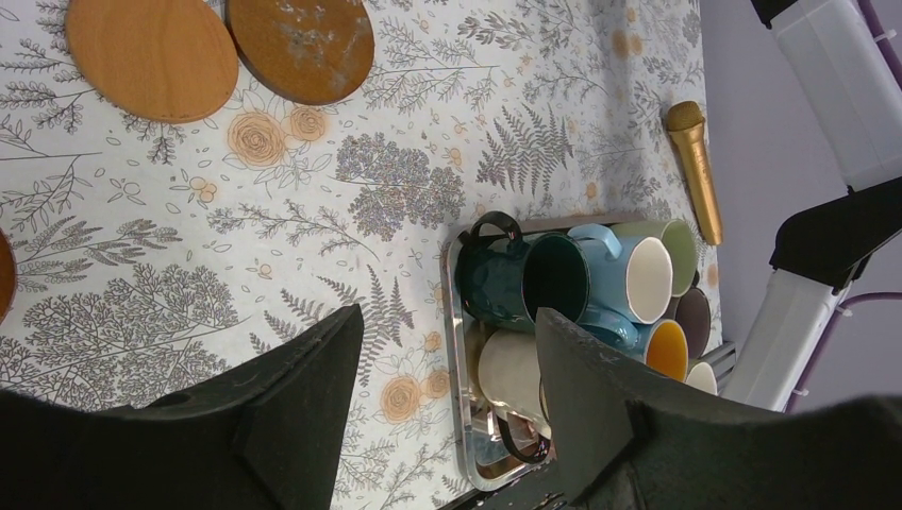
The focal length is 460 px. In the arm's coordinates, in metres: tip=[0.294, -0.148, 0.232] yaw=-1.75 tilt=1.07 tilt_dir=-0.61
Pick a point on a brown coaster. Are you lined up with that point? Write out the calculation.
Brown coaster: pixel (151, 48)
Going straight down, the gripper lands at: (259, 297)
Gap right in the image: about -0.072 m
Gap up in the image: about 0.155 m
Image right, in the arm's axes = (cos(yaw), sin(yaw)) = (cos(-1.75), sin(-1.75)) = (-0.178, -0.984)
Image up, in the arm's axes = (-sin(yaw), cos(yaw)) = (0.984, -0.178)
Move = gap right * image right + gap up * image up = -0.072 * (-0.178, -0.984) + 0.155 * (0.984, -0.178) = (0.165, 0.043) m
Goal = tip + move = (0.294, -0.148) + (0.165, 0.043) = (0.459, -0.105) m
Distance to move = sqrt(0.165^2 + 0.043^2) = 0.171 m
Lined up (within 0.02 m)? 0.171 >= 0.02, so no
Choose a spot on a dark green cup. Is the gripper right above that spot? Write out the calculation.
Dark green cup: pixel (521, 271)
Going straight down, the gripper lands at: (259, 297)
Gap right in the image: about 0.178 m
Gap up in the image: about 0.021 m
Image right, in the arm's axes = (cos(yaw), sin(yaw)) = (cos(-1.75), sin(-1.75)) = (-0.178, -0.984)
Image up, in the arm's axes = (-sin(yaw), cos(yaw)) = (0.984, -0.178)
Move = gap right * image right + gap up * image up = 0.178 * (-0.178, -0.984) + 0.021 * (0.984, -0.178) = (-0.011, -0.179) m
Goal = tip + move = (0.294, -0.148) + (-0.011, -0.179) = (0.283, -0.327) m
Distance to move = sqrt((-0.011)^2 + (-0.179)^2) = 0.179 m
Lined up (within 0.02 m)? 0.179 >= 0.02, so no
